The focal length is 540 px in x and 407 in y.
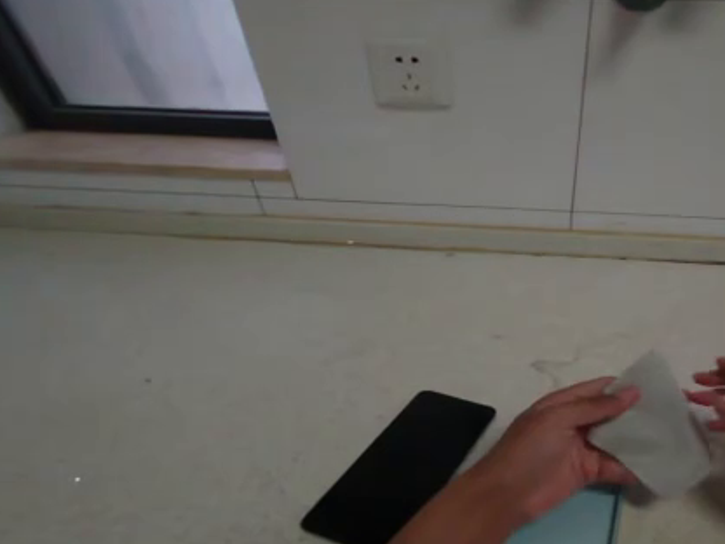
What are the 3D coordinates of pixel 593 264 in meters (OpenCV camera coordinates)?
(0.297, -0.013, 0.654)

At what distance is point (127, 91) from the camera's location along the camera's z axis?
1147 mm

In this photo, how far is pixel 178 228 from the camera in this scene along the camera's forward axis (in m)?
0.905

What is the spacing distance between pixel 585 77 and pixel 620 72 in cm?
3.7

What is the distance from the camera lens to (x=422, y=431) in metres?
0.433

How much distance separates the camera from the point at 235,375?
22.36 inches

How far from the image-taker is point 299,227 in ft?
2.714

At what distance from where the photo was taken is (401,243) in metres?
0.776

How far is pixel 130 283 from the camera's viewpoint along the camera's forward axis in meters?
0.803

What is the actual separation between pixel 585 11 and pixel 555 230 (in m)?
0.318

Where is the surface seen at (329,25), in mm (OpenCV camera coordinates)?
(-23, -332, 606)

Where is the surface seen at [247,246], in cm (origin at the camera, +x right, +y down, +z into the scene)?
(-14.7, -4.6, 87.0)

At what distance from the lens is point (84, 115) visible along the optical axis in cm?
107.8

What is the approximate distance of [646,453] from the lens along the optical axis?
1.002 feet

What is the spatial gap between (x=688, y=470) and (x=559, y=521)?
0.320 feet
